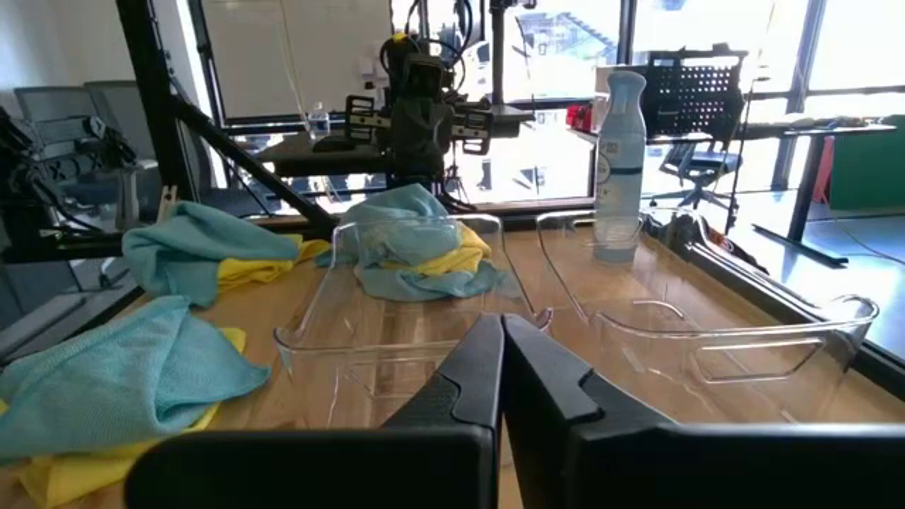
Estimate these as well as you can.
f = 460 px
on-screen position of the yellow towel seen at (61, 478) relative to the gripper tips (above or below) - below
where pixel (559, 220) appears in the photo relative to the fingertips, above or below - above
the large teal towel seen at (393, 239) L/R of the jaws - left
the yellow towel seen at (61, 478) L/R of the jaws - left
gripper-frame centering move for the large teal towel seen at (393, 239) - left: 8.9 centimetres; down: 11.6 centimetres
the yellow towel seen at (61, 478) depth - 28.7 centimetres
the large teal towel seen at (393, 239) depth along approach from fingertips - 42.1 centimetres
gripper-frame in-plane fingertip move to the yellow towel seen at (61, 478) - left: 26.2 centimetres; down: 17.6 centimetres
